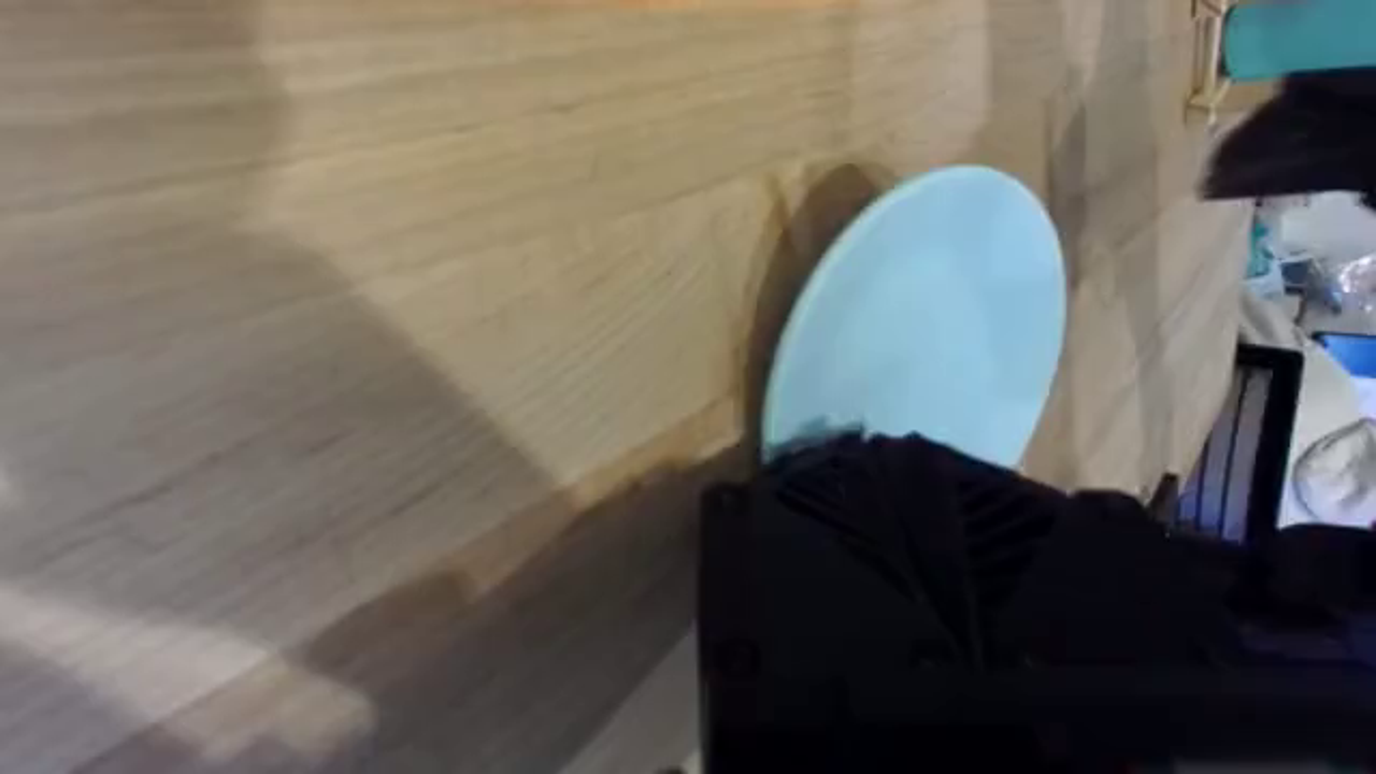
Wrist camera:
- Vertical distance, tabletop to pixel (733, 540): 0.038 meters
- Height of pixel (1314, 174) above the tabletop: 0.087 meters
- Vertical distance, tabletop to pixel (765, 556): 0.044 meters
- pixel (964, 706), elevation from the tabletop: 0.081 meters
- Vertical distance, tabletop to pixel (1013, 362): 0.039 meters
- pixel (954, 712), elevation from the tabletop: 0.081 meters
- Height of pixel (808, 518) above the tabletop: 0.044 meters
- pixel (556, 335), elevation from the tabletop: 0.000 meters
